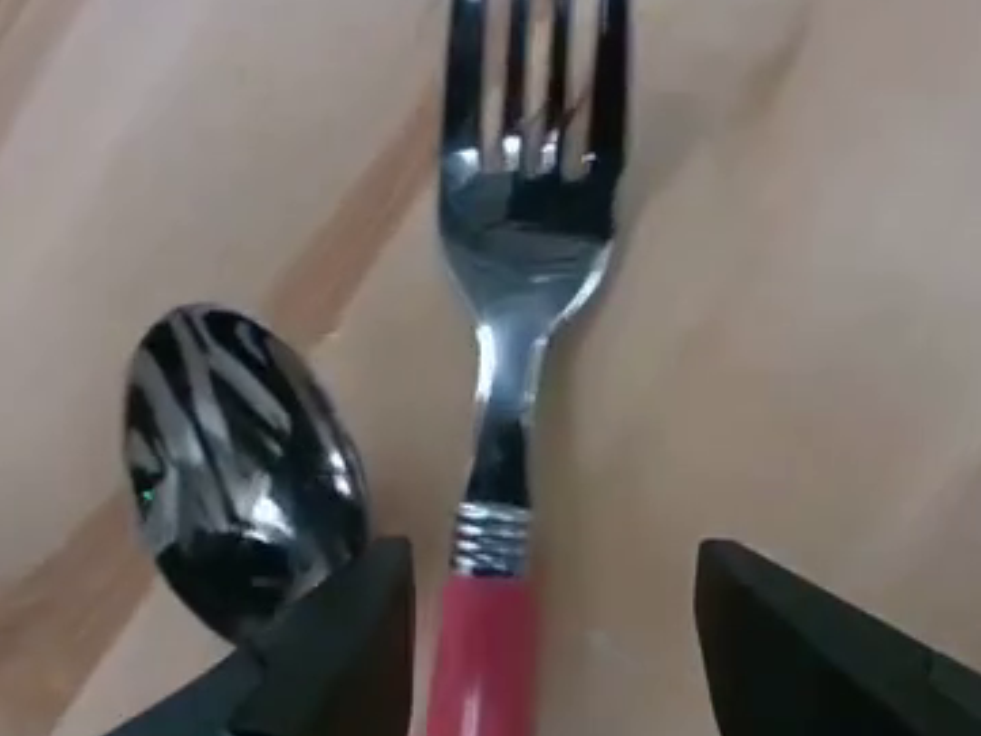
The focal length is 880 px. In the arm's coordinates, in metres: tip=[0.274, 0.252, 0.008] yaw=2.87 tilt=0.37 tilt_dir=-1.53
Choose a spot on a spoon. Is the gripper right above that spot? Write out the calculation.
Spoon: at (243, 465)
Where the gripper would land: (584, 558)
Error right in the image ≈ -0.045 m
Error up in the image ≈ 0.015 m
Image right, in the arm's axes = (cos(yaw), sin(yaw)) = (cos(2.87), sin(2.87)) = (-0.963, 0.268)
Image up, in the arm's axes = (-sin(yaw), cos(yaw)) = (-0.268, -0.963)
Move = error right · image right + error up · image up = -0.045 · (-0.963, 0.268) + 0.015 · (-0.268, -0.963) = (0.039, -0.027) m
Goal = tip + move = (0.274, 0.252) + (0.039, -0.027) = (0.313, 0.225) m
Distance to move = √(0.039² + (-0.027)²) = 0.047 m
Lined up (within 0.02 m)? 0.047 ≥ 0.02, so no
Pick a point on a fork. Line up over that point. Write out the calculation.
Fork: at (506, 343)
Where the gripper would land: (584, 558)
Error right in the image ≈ -0.010 m
Error up in the image ≈ 0.032 m
Image right, in the arm's axes = (cos(yaw), sin(yaw)) = (cos(2.87), sin(2.87)) = (-0.963, 0.268)
Image up, in the arm's axes = (-sin(yaw), cos(yaw)) = (-0.268, -0.963)
Move = error right · image right + error up · image up = -0.010 · (-0.963, 0.268) + 0.032 · (-0.268, -0.963) = (0.001, -0.033) m
Goal = tip + move = (0.274, 0.252) + (0.001, -0.033) = (0.275, 0.219) m
Distance to move = √(0.001² + (-0.033)²) = 0.033 m
Already lined up (within 0.02 m)? 0.033 ≥ 0.02, so no
